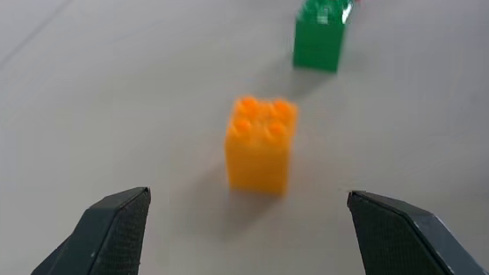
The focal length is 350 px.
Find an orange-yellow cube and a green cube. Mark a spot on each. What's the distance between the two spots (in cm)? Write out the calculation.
Orange-yellow cube: at (262, 129), depth ≈ 17.4 cm
Green cube: at (324, 13), depth ≈ 24.1 cm
Gap across the image ≈ 10.5 cm
Depth gap = 24.1 - 17.4 = 6.7 cm
Straight-line distance = sqrt(gap across the image^2 + depth gap^2) = sqrt(10.5^2 + 6.7^2) = 12.5 cm
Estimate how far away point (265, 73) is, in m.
0.255
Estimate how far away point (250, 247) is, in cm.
16.9
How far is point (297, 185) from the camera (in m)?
0.188
